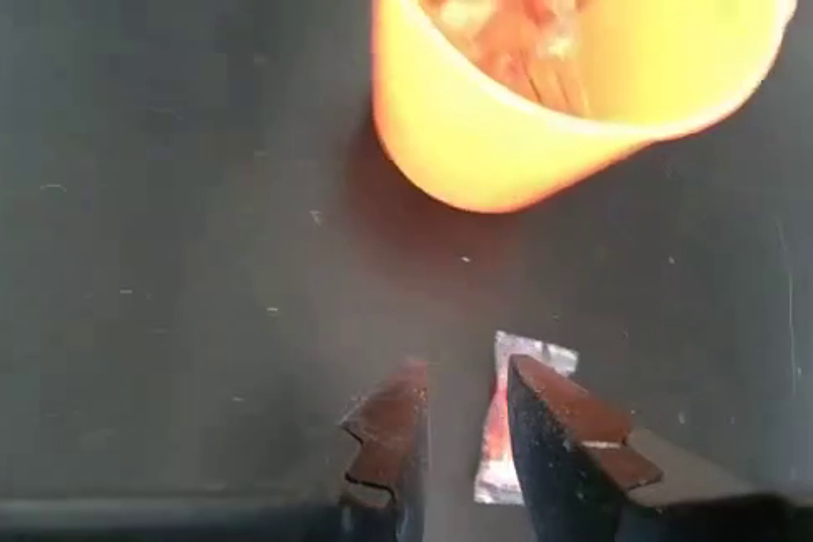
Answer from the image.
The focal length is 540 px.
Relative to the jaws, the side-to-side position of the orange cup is 9.8 cm to the right.
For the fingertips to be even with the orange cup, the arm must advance 15.0 cm.
